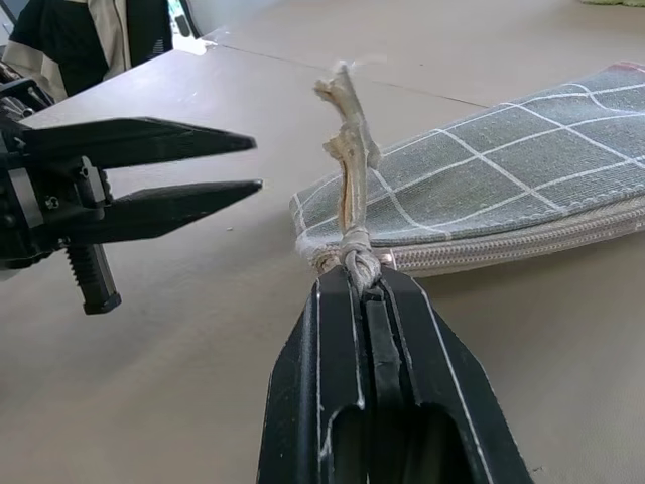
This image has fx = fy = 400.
What's the camera depth reading for point (88, 426) in cm? Tell me briefly.
Estimated at 15.3 cm.
I'd like to know the distance between point (88, 426) and point (497, 245). Answer in cm. Tell me briefly.
16.3 cm
How far back from the lens is point (498, 246) in cm? Tell me briefly.
Roughly 11.8 cm from the viewpoint.
How far from the camera would you say point (209, 149) is in cm? Tell me briefly.
It's 14.8 cm away.
